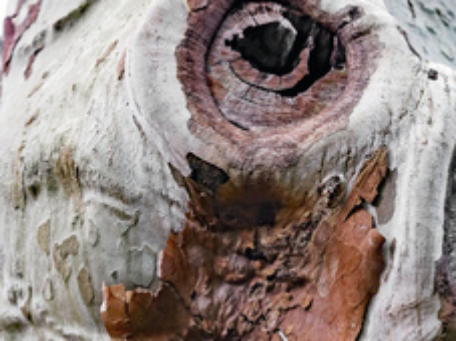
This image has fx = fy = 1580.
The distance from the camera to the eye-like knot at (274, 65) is 87.0 cm.
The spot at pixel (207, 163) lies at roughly 82.9 cm from the camera.
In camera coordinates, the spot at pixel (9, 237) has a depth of 91.4 cm.
